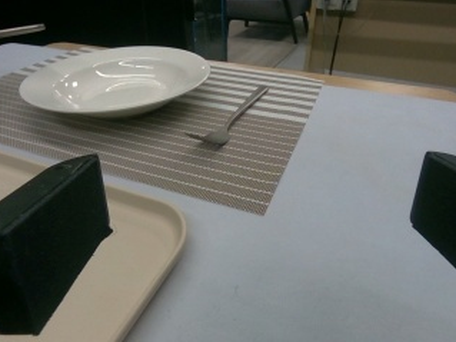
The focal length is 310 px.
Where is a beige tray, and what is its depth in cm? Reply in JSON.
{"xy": [142, 235], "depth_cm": 20.8}
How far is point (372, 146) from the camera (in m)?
0.301
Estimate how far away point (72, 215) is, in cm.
7.2
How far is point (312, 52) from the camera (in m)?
1.497
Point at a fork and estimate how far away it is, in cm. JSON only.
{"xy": [230, 123], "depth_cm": 33.9}
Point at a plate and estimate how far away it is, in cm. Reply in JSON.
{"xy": [112, 77], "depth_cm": 42.2}
